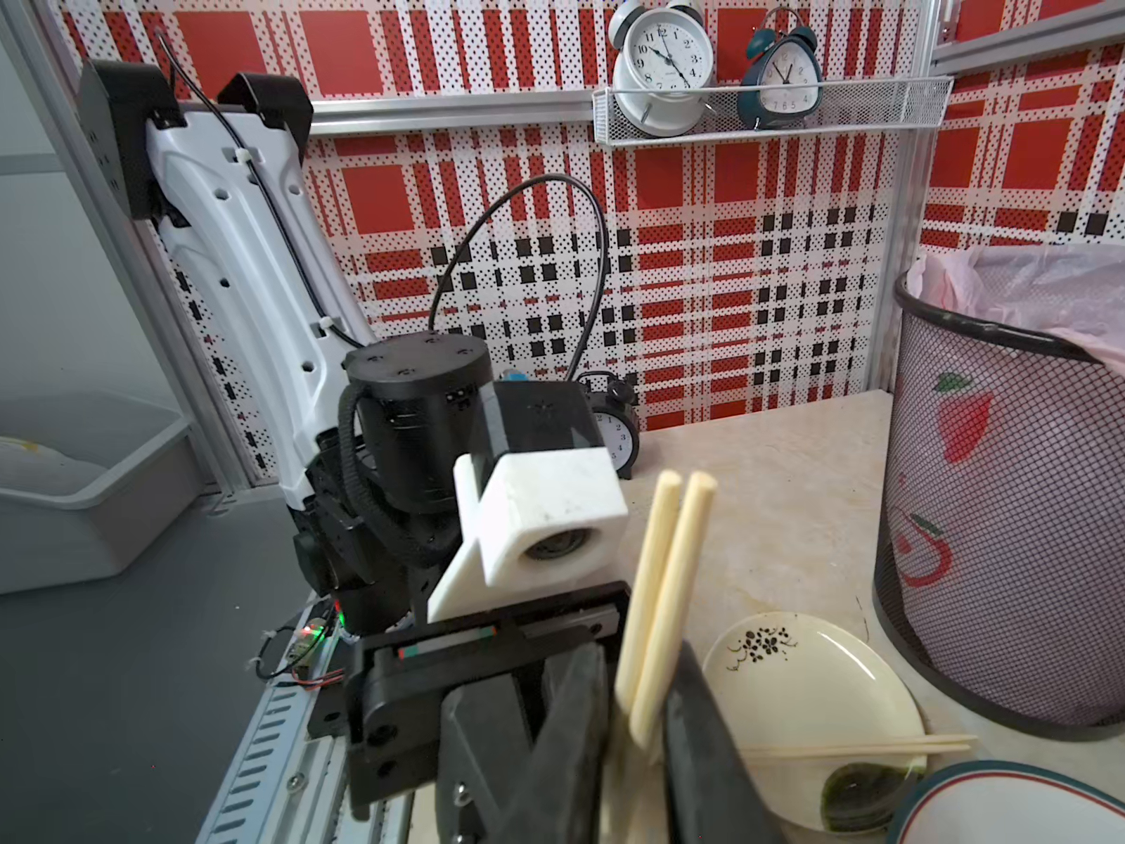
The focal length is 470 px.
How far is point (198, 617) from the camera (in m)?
0.459
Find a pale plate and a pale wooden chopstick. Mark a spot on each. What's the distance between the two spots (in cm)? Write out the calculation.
Pale plate: pixel (803, 687), depth ≈ 37.0 cm
Pale wooden chopstick: pixel (662, 517), depth ≈ 7.4 cm
Offset across the image ≈ 22.6 cm
Depth offset = 37.0 - 7.4 = 29.6 cm
Distance = sqrt(offset across the image^2 + depth offset^2) = sqrt(22.6^2 + 29.6^2) = 37.2 cm
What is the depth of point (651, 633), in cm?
7.6
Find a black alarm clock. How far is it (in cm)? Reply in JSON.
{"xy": [616, 402], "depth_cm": 60.1}
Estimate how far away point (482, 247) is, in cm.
63.4
